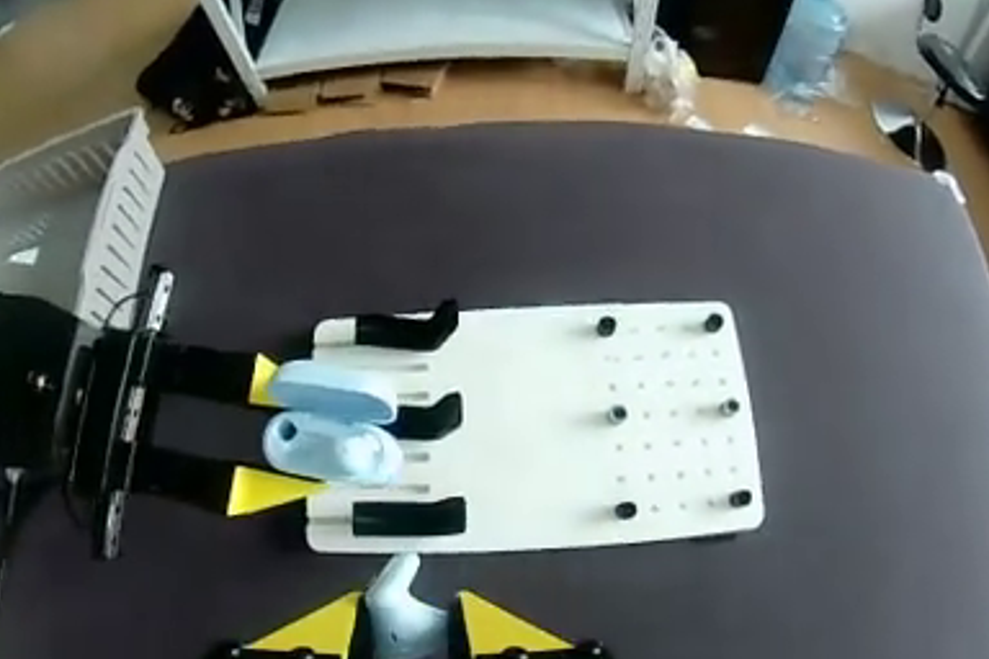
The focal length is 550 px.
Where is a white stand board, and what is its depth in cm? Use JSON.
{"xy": [588, 423], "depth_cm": 33.4}
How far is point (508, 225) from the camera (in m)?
0.389
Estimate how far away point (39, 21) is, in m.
2.204
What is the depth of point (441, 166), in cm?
41.3
